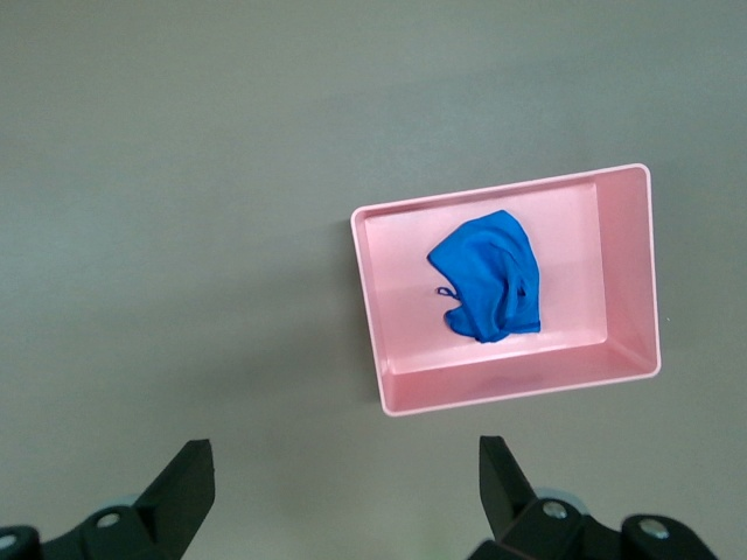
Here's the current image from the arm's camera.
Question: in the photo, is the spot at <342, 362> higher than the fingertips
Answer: Yes

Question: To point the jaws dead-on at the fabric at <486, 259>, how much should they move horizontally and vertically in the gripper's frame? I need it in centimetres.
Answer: 15.2 cm to the right / 4.1 cm up

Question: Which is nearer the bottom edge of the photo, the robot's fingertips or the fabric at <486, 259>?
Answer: The robot's fingertips

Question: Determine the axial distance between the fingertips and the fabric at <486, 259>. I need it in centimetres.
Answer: About 40.7 cm

